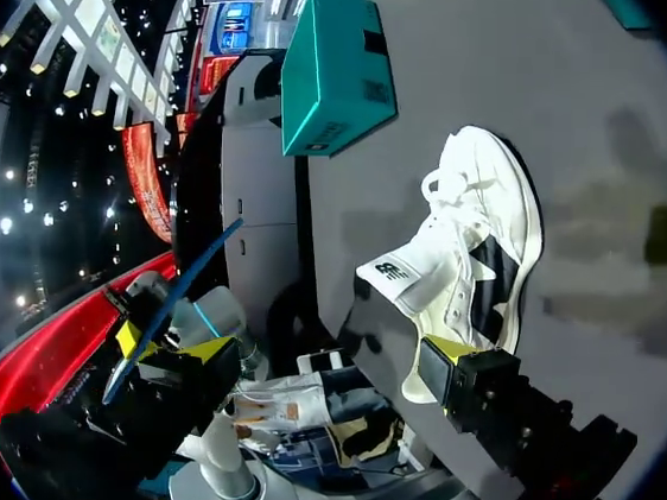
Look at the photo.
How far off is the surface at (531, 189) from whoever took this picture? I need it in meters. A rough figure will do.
0.18 meters.
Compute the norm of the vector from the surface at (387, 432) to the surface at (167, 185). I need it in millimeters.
5653 millimeters.
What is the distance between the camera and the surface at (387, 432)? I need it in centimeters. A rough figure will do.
142 centimeters.
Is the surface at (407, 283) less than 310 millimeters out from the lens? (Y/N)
Y.
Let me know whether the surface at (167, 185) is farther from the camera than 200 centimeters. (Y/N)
Y.
